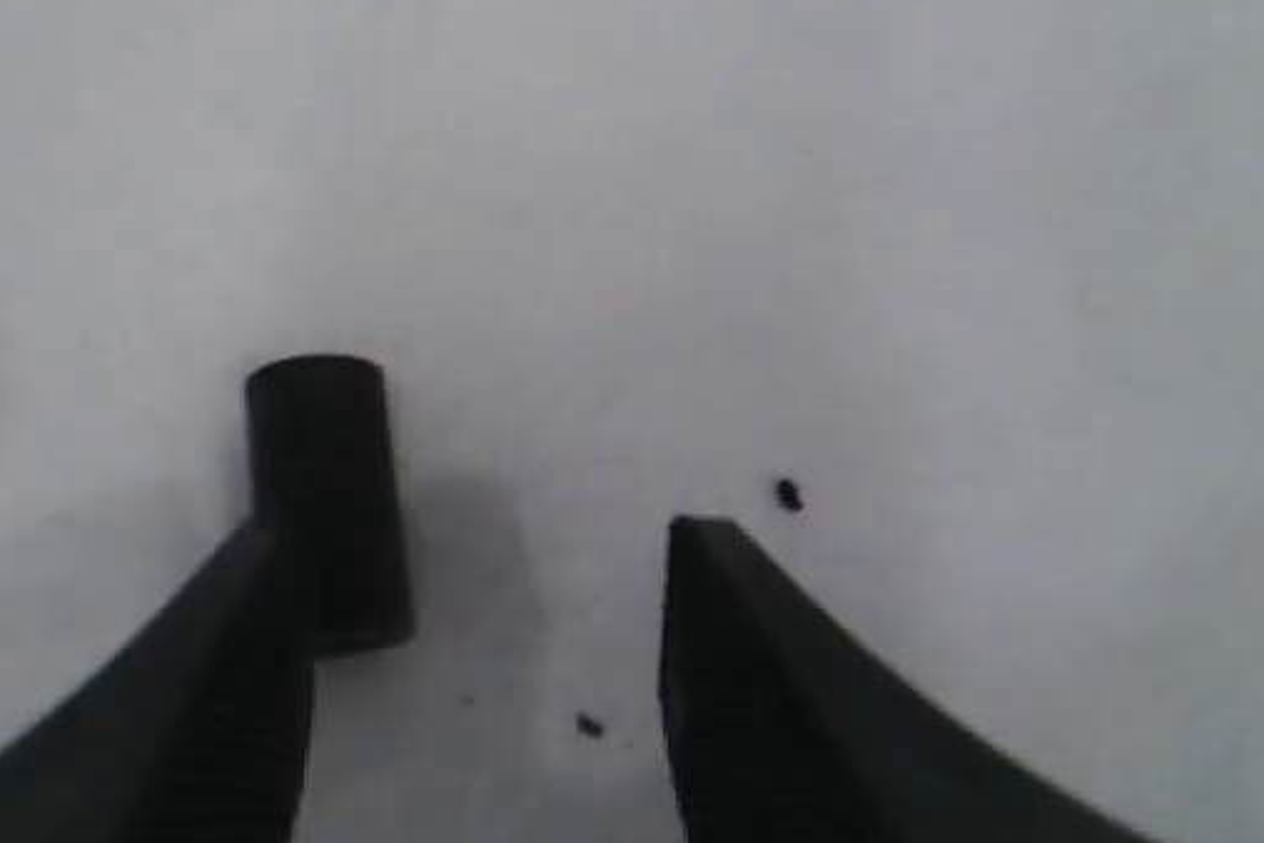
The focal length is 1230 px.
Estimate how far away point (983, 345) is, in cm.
16.8
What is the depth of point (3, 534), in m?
0.145
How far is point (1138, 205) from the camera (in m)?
0.179
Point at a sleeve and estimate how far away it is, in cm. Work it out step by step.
Position in the image: (330, 492)
Edges: (307, 355), (347, 654)
Span in the image = sqrt((347 - 307)^2 + (654 - 355)^2) = 302 px
Actual span: about 3.4 cm
Distance from the camera = focal length * actual span / span in the image = 1230 * 3.4 / 302 = 13.8 cm
